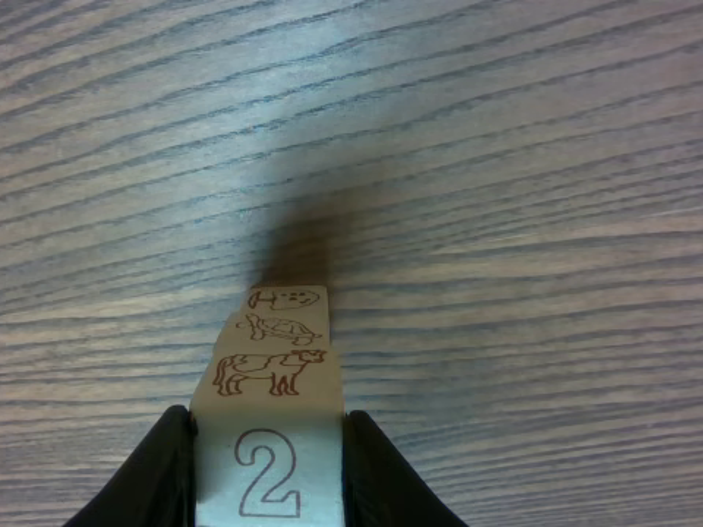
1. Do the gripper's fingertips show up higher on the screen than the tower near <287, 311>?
No.
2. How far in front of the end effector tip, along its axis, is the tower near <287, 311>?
About 5.7 centimetres along the axis.
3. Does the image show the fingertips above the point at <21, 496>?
Yes.
